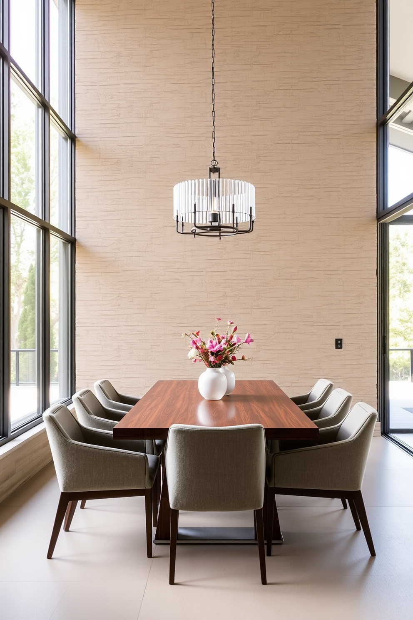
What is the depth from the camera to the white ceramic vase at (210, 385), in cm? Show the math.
Edge pixels: (212, 368), (212, 400)
Actual size parallel to the image plane ~ 22.7 cm
Size in the image = 400 - 368 = 32 px
Focal length ~ 480 px
Distance from the camera = focal length * actual size / size in the image = 480 * 22.7 / 32 = 340.5 cm
